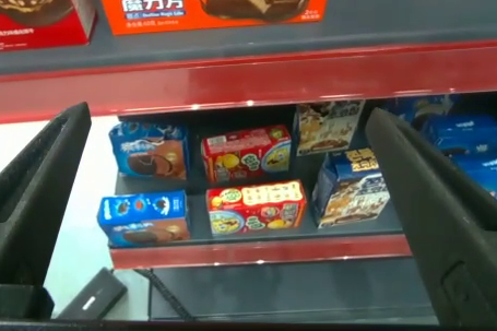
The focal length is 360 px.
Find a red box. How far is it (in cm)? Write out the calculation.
Location: (245, 154)
Edge pixels: (203, 161), (290, 146)
Size in the image = √((290 - 203)² + (161 - 146)²) = 88 px
Physical size ≈ 14.6 cm
Depth = focal length × physical size / size in the image = 360 × 14.6 / 88 = 59.7 cm
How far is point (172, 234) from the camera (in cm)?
55.8
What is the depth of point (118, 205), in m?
0.540
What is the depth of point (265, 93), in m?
0.278
